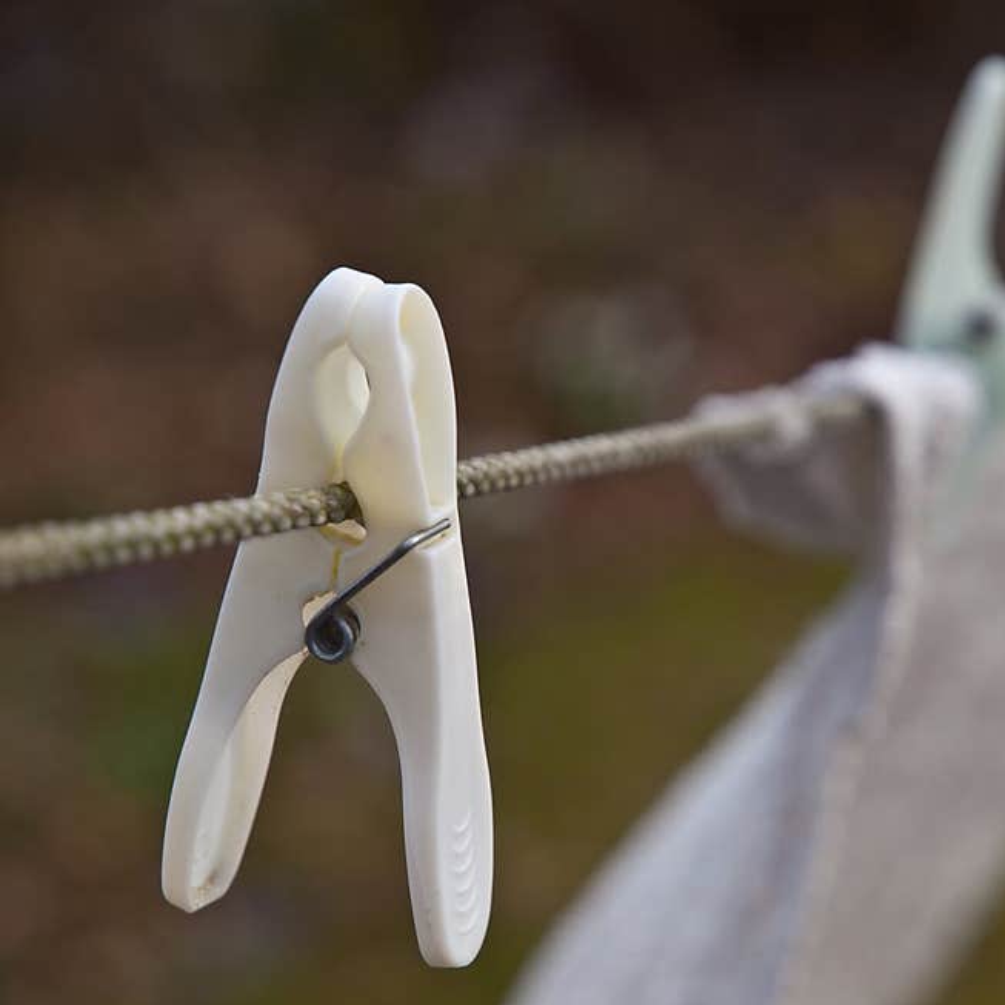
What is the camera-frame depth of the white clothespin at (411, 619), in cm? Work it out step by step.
Edge pixels: (346, 268), (206, 908)
Physical size across the line of sight ~ 7.3 cm
Apparent size = sqrt((346 - 206)**2 + (908 - 268)**2) = 655 px
Focal length ~ 4820 px
Distance from the camera = focal length * physical size / apparent size = 4820 * 7.3 / 655 = 53.7 cm
